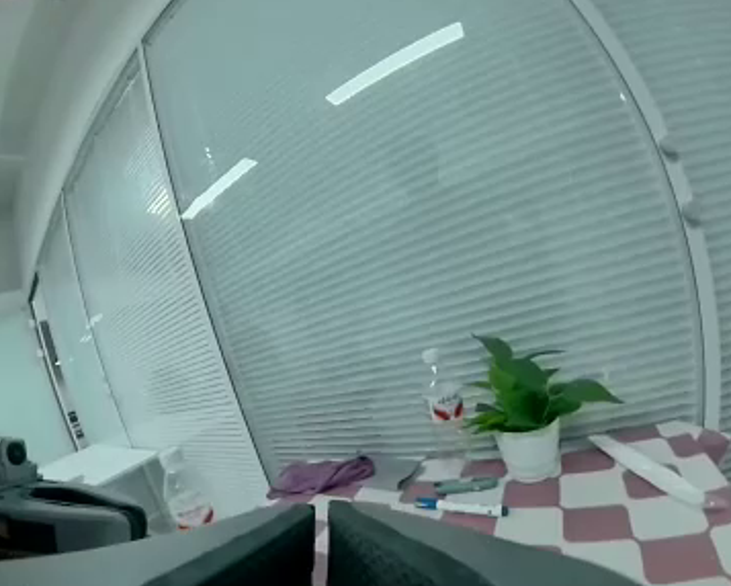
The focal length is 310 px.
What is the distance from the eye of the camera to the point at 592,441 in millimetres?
441

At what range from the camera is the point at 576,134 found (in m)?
0.485

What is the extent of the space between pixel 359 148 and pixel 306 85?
0.744 feet

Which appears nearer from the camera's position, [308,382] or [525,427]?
[525,427]

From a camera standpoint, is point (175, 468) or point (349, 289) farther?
point (349, 289)

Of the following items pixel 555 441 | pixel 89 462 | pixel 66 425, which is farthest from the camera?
pixel 66 425

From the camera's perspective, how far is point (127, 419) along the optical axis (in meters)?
1.232

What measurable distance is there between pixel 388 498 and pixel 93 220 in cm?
170.0

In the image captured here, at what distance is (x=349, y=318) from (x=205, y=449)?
794 mm

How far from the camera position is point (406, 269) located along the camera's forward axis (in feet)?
2.083

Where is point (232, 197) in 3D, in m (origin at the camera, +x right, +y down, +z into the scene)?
(-0.355, -0.271, 0.799)

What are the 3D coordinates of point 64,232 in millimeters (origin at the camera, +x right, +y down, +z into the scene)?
(-1776, -455, 1375)

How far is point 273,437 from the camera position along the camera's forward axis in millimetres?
822

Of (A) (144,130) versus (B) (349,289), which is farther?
(A) (144,130)

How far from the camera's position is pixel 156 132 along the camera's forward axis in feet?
2.967

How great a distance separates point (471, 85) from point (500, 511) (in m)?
0.718

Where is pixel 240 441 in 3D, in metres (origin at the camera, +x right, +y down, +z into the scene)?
(-0.395, 0.468, 0.854)

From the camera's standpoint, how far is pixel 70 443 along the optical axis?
2.001 m

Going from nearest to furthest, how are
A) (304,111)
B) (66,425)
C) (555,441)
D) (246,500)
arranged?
(555,441) → (304,111) → (246,500) → (66,425)

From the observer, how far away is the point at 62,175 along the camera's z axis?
1.243 meters

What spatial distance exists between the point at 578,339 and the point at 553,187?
0.873 feet

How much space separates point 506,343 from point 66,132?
6.957ft

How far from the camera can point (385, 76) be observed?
608 mm
